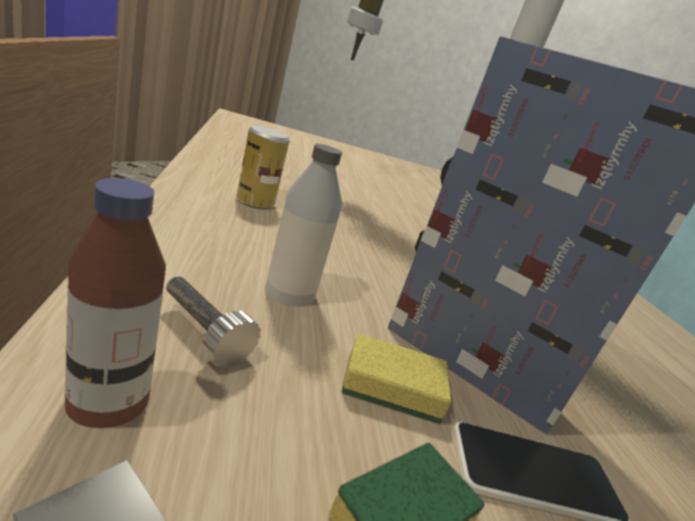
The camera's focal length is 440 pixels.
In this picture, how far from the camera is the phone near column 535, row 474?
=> Around 361 mm.
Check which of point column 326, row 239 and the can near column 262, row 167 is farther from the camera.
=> That's the can near column 262, row 167.
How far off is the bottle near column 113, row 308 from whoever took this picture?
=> Roughly 266 mm from the viewpoint.
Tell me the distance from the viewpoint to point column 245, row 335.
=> Roughly 384 mm.
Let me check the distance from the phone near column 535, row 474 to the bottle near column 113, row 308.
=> About 344 mm.
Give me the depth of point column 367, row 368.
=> It's about 393 mm away.
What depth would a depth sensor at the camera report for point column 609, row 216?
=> That's 356 mm.
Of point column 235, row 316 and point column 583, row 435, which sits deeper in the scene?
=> Point column 583, row 435 is deeper.
